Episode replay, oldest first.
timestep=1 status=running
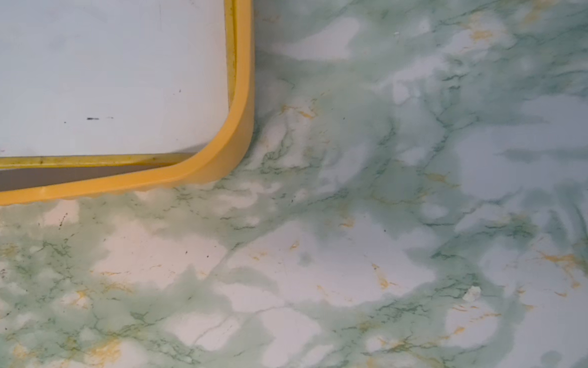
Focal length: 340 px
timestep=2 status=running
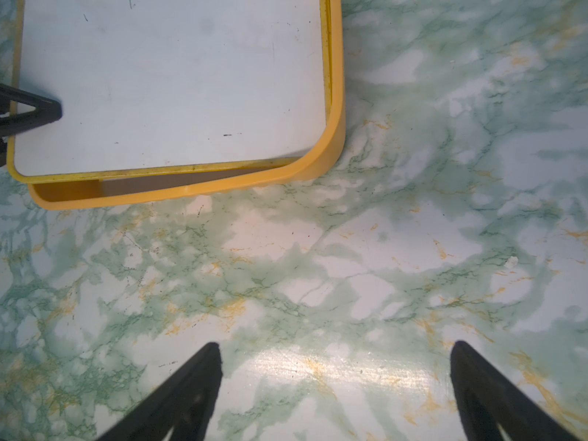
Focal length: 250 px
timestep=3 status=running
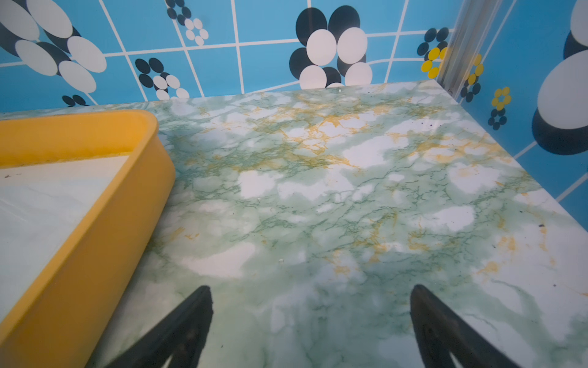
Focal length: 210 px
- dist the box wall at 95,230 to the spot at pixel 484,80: 20.8 in.
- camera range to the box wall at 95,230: 5.0 in.
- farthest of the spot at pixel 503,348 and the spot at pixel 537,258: The spot at pixel 537,258.
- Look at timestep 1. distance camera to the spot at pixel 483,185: 9.3 in.
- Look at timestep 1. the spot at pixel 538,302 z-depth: 8.6 in.
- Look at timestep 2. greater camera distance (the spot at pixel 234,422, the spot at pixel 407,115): The spot at pixel 234,422.
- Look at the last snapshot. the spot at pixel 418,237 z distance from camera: 7.1 in.
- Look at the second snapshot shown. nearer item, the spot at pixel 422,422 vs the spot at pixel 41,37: The spot at pixel 422,422.
